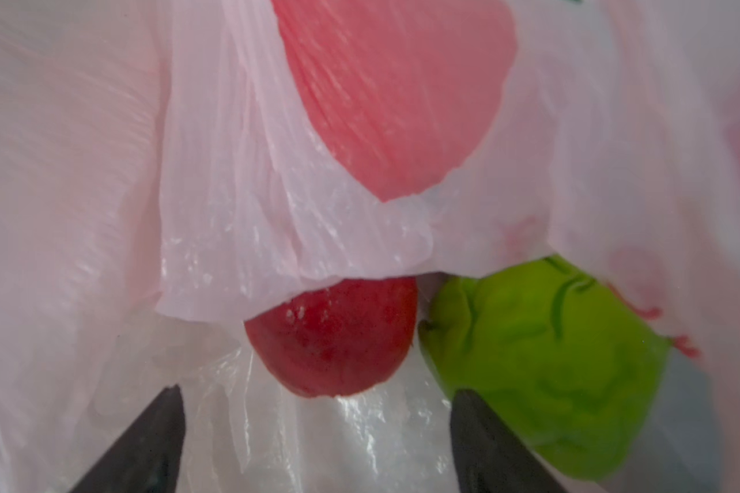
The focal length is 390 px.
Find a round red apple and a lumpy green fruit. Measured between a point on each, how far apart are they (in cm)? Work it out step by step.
Round red apple: at (330, 341), depth ~ 11.8 cm
Lumpy green fruit: at (547, 373), depth ~ 11.1 cm
Difference in the image plane ~ 6.3 cm
Depth difference = 11.8 - 11.1 = 0.7 cm
Straight-line distance = sqrt(difference in the image plane**2 + depth difference**2) = sqrt(6.3**2 + 0.7**2) = 6.3 cm
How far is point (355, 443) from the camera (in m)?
0.17
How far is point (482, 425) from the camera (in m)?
0.08
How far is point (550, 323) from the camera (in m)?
0.11
